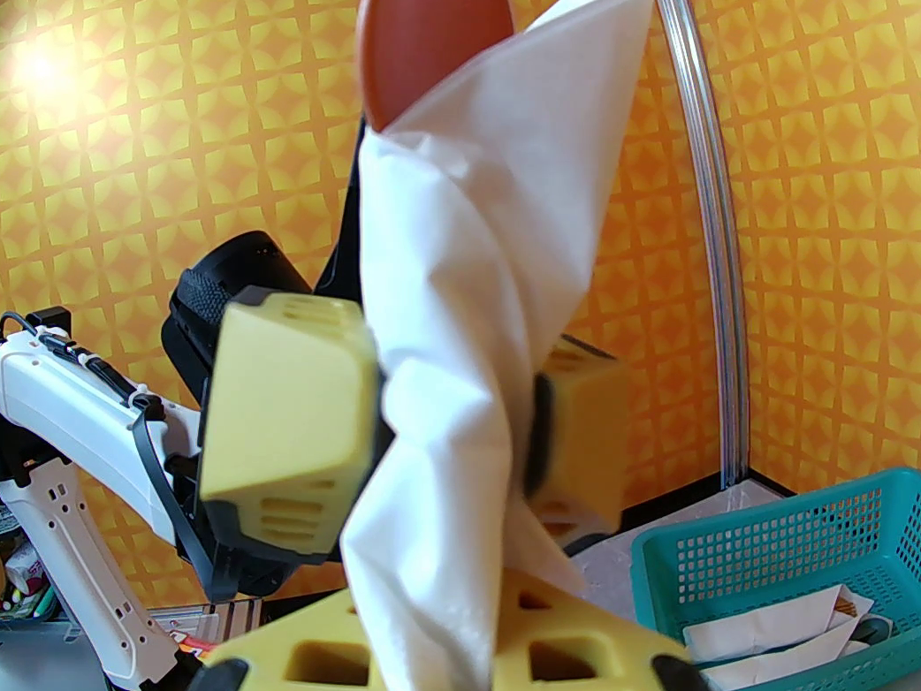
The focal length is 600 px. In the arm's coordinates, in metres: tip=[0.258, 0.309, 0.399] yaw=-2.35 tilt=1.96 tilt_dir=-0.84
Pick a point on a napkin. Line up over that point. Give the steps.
Napkin: at (483, 239)
Where the gripper would land: (450, 579)
Error right in the image ≈ 0.013 m
Error up in the image ≈ -0.006 m, ignoring height (the point only appears above the landing spot because of the viewpoint)
Image right, in the arm's axes = (cos(yaw), sin(yaw)) = (cos(-2.35), sin(-2.35)) = (-0.703, -0.711)
Image up, in the arm's axes = (-sin(yaw), cos(yaw)) = (0.711, -0.703)
Move = error right * image right + error up * image up = 0.013 * (-0.703, -0.711) + (-0.006) * (0.711, -0.703) = (-0.013, -0.005) m
New position = tip + move = (0.258, 0.309) + (-0.013, -0.005) = (0.245, 0.304) m
Distance to move = sqrt((-0.013)^2 + (-0.005)^2) = 0.014 m
Lined up before moving (within 0.02 m)? 0.014 < 0.02, so yes
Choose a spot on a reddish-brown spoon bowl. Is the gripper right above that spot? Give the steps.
Reddish-brown spoon bowl: at (434, 27)
Where the gripper would land: (450, 579)
Error right in the image ≈ 0.011 m, ignoring height (the point only appears left of the landing spot because of the viewpoint)
Error up in the image ≈ 0.003 m
Image right, in the arm's axes = (cos(yaw), sin(yaw)) = (cos(-2.35), sin(-2.35)) = (-0.703, -0.711)
Image up, in the arm's axes = (-sin(yaw), cos(yaw)) = (0.711, -0.703)
Move = error right * image right + error up * image up = 0.011 * (-0.703, -0.711) + 0.003 * (0.711, -0.703) = (-0.006, -0.010) m
New position = tip + move = (0.258, 0.309) + (-0.006, -0.010) = (0.252, 0.299) m
Distance to move = sqrt((-0.006)^2 + (-0.010)^2) = 0.012 m
Lined up (within 0.02 m)? 0.012 < 0.02, so yes
